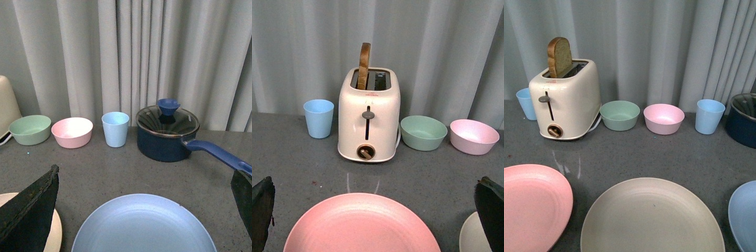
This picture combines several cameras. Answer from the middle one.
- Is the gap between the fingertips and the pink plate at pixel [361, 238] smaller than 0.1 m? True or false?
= false
